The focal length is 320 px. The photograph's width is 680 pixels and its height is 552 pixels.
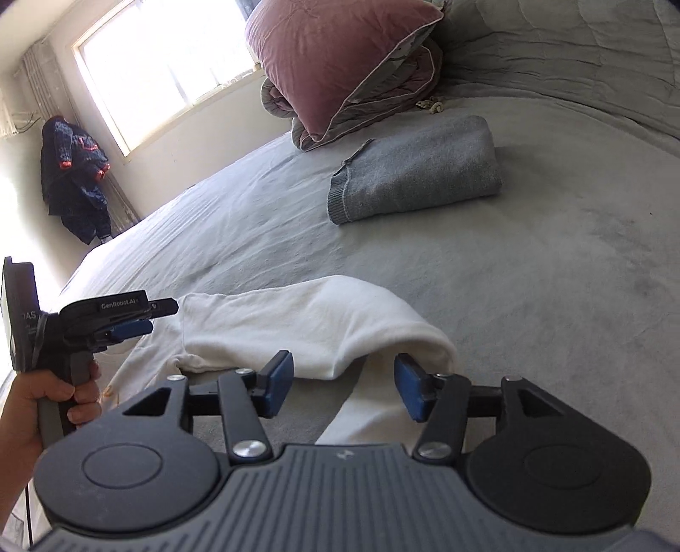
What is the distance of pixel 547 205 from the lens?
23.9 centimetres

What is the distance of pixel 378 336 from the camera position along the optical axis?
0.15m

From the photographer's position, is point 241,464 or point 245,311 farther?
point 245,311

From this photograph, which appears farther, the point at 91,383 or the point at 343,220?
the point at 343,220

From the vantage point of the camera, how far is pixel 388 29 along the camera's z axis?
0.46 m

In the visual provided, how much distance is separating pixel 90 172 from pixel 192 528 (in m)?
2.75

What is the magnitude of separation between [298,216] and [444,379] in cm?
37.8

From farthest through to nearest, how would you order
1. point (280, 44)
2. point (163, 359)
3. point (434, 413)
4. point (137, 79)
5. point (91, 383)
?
point (137, 79)
point (280, 44)
point (163, 359)
point (91, 383)
point (434, 413)

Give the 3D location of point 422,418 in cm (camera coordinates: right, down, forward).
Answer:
(2.5, 4.4, 9.2)

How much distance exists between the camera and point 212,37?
1803 mm

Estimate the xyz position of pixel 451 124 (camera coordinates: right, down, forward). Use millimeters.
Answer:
(137, -199, 348)

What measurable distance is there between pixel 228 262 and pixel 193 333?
0.510ft

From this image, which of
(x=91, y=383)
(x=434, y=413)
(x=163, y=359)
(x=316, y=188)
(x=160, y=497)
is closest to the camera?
(x=160, y=497)

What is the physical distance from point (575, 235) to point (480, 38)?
0.61 m

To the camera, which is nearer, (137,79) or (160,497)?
(160,497)

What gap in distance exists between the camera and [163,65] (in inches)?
71.32

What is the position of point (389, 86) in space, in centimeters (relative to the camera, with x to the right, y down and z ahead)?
(12.5, -52.3, 72.7)

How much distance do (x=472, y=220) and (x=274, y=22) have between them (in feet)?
2.40

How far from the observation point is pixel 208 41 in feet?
5.96

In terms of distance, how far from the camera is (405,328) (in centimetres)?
14.8

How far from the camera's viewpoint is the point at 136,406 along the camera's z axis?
2.69 inches

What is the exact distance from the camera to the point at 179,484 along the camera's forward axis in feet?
0.14

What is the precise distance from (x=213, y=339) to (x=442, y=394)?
0.23 meters
